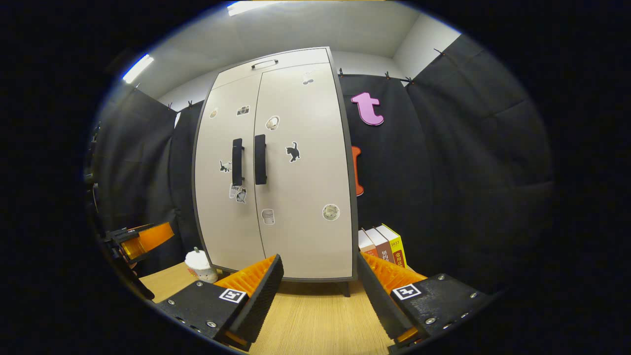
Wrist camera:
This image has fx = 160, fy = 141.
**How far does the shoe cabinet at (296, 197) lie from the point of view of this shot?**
I'd say 39.2cm.

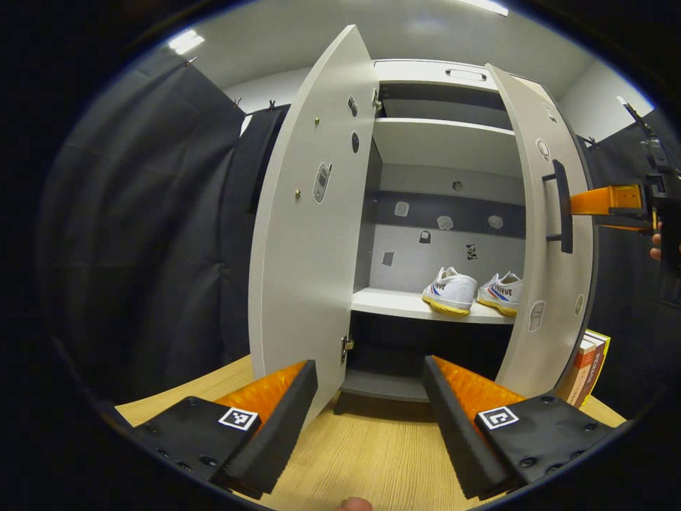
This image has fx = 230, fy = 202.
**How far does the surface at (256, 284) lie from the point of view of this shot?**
I'd say 16.6cm.

